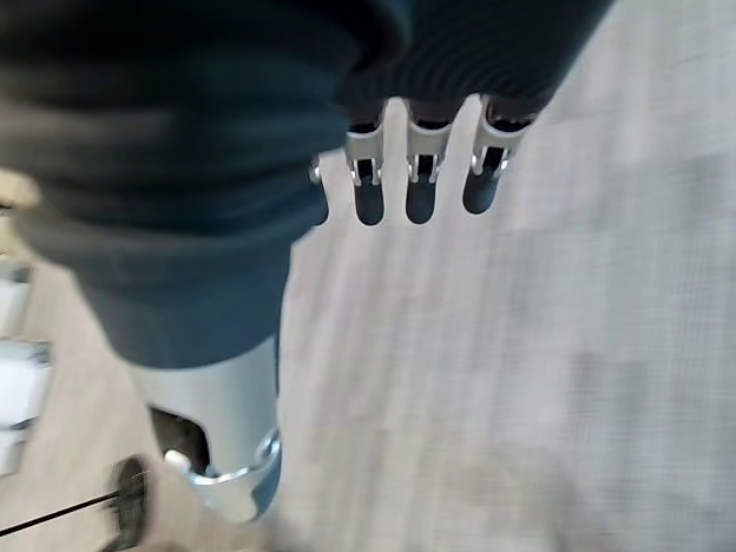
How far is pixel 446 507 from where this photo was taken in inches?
25.56

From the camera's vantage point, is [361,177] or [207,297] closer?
[207,297]

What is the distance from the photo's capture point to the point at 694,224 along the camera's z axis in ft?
1.83

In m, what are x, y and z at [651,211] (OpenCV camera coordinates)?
(0.430, -0.097, 0.596)

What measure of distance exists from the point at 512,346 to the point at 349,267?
49.6cm

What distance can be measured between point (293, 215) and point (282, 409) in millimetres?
1078

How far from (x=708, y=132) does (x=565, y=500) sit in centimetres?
57.9

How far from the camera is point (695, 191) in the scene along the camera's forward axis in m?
0.57

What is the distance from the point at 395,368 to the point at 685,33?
0.77 meters

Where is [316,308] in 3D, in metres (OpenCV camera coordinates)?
(-0.150, 0.095, 1.073)

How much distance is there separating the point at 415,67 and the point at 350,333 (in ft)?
2.92

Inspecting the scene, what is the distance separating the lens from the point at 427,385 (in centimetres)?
74.9

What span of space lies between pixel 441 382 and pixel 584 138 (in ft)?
1.69

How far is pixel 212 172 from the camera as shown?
0.171 feet

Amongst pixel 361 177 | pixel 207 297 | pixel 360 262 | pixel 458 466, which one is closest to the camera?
pixel 207 297

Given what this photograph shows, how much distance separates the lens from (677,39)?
643 millimetres

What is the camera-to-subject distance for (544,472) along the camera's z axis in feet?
1.89

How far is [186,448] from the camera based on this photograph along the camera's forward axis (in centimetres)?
7.3

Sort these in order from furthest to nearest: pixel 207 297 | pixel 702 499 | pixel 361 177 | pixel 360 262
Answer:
pixel 360 262 → pixel 702 499 → pixel 361 177 → pixel 207 297

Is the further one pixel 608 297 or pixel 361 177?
pixel 608 297

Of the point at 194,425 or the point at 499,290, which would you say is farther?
the point at 499,290

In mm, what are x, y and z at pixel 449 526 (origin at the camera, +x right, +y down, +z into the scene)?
(141, 434, 636)

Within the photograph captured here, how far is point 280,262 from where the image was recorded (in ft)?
0.21
